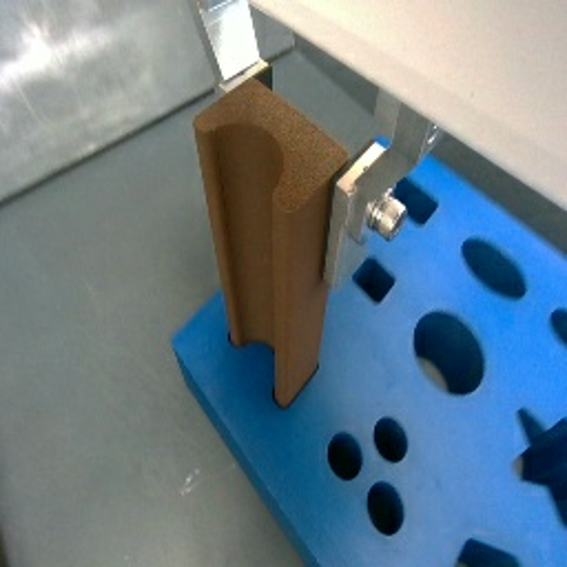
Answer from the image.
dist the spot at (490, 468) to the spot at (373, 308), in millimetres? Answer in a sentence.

The 3D distance between the spot at (490, 468) and the spot at (373, 308) comes to 89 millimetres.

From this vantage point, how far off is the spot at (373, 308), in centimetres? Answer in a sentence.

The range from the camera to the spot at (373, 308) is 22.0 centimetres.

